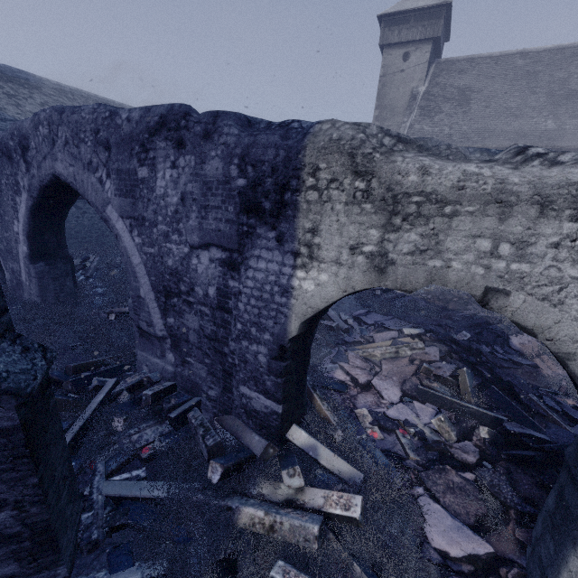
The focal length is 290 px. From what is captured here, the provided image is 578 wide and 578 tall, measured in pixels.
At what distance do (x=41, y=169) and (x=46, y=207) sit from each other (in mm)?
1264

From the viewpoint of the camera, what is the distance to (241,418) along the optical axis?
14.1 ft

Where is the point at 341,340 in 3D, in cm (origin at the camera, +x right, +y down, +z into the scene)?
(136, 134, 746)

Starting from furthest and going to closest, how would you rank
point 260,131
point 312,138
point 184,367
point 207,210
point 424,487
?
1. point 184,367
2. point 424,487
3. point 207,210
4. point 260,131
5. point 312,138

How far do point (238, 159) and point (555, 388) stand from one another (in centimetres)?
785

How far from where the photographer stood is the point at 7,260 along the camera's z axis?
843 cm

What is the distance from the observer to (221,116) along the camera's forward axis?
3361 millimetres

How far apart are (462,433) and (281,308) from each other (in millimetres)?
3890

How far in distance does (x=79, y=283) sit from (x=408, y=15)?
24.4m

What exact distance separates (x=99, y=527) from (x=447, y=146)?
5.13 metres

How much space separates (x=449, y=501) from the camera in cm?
370

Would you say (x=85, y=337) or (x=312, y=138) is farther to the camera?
(x=85, y=337)

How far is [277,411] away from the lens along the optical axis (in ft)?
12.6

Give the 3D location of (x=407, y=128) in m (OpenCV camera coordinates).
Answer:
(7.51, -10.14, 18.28)

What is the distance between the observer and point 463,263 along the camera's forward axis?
90.4 inches

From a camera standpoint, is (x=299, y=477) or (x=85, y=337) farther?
(x=85, y=337)

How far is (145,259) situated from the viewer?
4594 mm

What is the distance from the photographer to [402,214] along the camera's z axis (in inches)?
98.5

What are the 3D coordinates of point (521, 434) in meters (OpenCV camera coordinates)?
(3.40, 2.13, 4.23)

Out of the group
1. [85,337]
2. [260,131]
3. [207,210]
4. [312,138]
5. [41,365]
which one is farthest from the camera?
[85,337]

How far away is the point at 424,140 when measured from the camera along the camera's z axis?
2.71m

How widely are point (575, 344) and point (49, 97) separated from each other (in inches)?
950

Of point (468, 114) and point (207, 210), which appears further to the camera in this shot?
point (468, 114)
